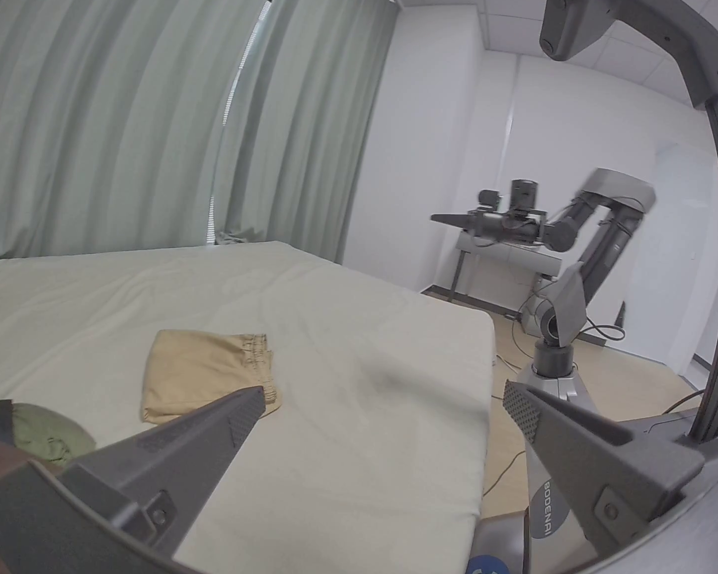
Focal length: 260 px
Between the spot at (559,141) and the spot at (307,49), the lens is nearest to the spot at (307,49).
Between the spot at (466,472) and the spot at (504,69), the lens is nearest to the spot at (466,472).
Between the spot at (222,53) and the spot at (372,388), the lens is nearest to the spot at (372,388).
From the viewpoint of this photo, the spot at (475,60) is 1.9 m away.
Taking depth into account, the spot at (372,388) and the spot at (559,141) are 3.0 m apart.
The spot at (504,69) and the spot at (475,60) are 0.5 m apart.
